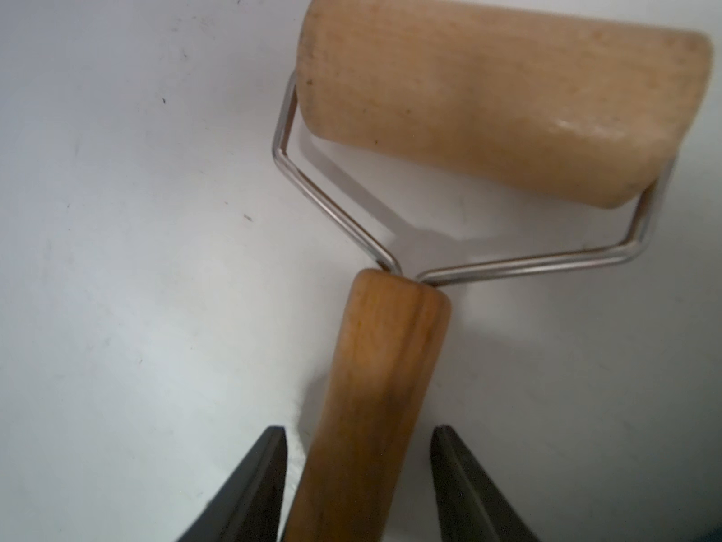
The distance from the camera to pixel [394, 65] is 7.7 cm.
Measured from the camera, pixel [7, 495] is 12.8 cm away.
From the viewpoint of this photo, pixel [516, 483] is 9.4 cm away.
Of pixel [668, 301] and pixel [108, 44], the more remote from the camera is pixel [108, 44].
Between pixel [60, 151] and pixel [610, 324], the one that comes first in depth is pixel [610, 324].
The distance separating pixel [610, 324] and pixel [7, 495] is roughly 24.0 cm.
